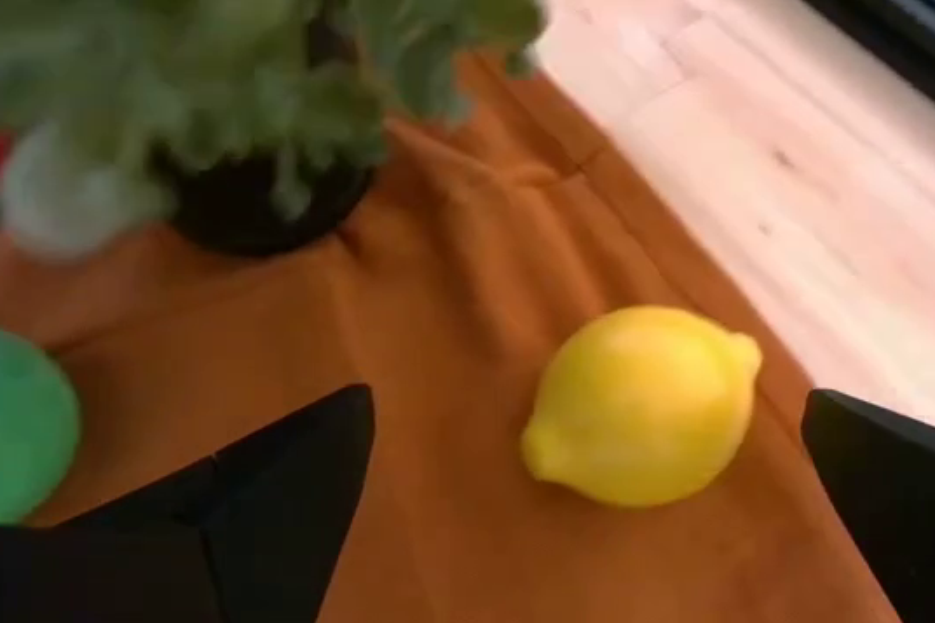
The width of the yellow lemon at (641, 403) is 4.7 centimetres.
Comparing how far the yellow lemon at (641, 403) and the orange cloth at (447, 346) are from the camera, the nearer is the yellow lemon.
